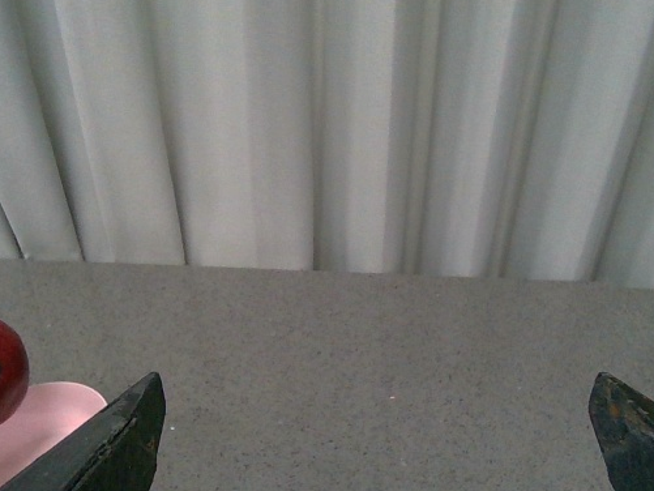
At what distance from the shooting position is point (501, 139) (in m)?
0.62

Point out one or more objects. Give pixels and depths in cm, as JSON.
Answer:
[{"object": "apple", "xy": [8, 370], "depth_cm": 29.9}, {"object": "bowl", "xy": [25, 439], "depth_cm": 41.9}]

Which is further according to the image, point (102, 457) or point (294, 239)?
point (294, 239)

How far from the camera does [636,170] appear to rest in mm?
653

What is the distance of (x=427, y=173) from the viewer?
677 mm

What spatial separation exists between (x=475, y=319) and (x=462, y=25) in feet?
1.08

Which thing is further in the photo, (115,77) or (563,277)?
(563,277)

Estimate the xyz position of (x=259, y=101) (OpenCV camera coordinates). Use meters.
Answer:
(-0.076, -0.162, 0.591)

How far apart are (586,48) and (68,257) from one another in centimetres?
70.0

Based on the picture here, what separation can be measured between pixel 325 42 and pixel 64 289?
0.44 meters

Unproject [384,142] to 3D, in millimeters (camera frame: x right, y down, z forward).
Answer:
(67, -120, 618)

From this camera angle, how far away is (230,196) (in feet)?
2.17

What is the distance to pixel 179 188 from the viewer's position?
0.67 m

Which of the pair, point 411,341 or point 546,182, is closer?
point 411,341

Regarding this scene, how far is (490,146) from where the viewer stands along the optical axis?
2.026 feet

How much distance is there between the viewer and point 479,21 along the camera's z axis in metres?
0.57

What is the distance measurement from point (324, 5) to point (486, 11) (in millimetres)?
172

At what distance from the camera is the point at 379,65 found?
0.58m
